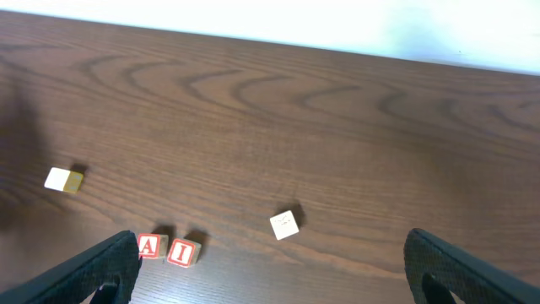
Q: To bring the block at (283, 223) into the middle of the view after focusing on the cube at (184, 252), should I tell the operator to pan right or left?
A: right
Q: Which way does the cube at (184, 252) slide in the picture if it's pulled away from the block at (283, 223), left or right?
A: left
